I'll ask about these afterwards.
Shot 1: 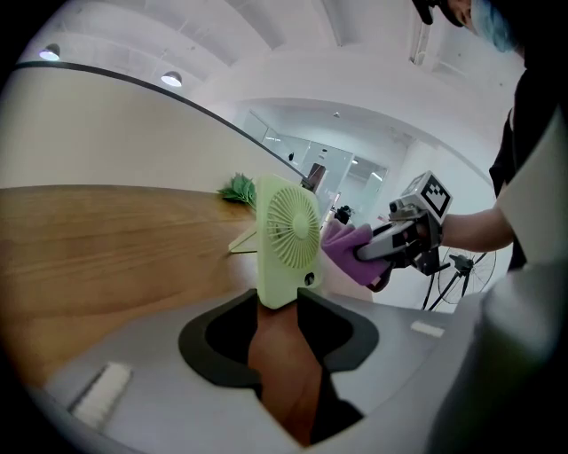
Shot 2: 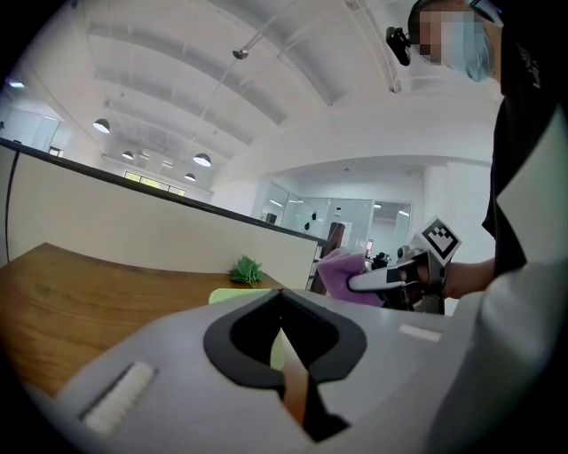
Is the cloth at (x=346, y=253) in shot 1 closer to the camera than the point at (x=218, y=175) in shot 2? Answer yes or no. Yes
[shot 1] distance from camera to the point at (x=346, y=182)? Around 3.49 m
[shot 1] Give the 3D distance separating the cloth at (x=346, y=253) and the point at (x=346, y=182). Around 3.97 m
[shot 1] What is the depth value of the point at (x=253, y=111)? Around 2.85 m
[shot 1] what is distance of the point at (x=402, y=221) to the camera Around 0.18 m
